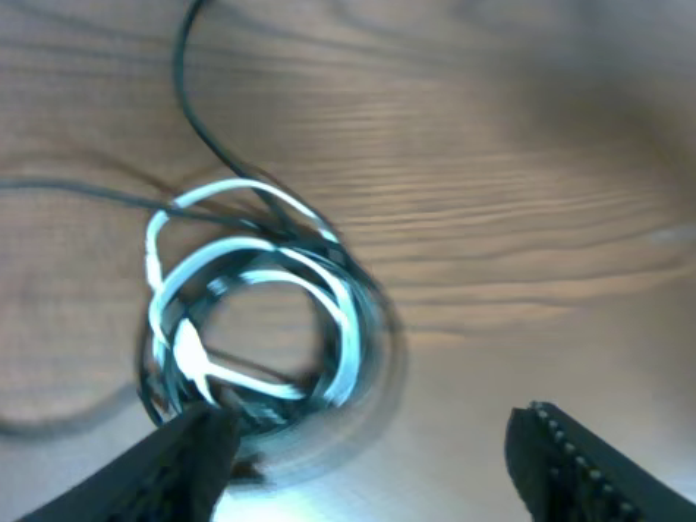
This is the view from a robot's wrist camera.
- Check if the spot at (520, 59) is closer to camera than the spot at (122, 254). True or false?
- false
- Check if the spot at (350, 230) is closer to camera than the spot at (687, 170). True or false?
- true
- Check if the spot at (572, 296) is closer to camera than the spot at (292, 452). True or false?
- false
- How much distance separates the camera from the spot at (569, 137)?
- About 15.1 inches.
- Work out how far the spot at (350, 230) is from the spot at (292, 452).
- Around 5.6 inches.
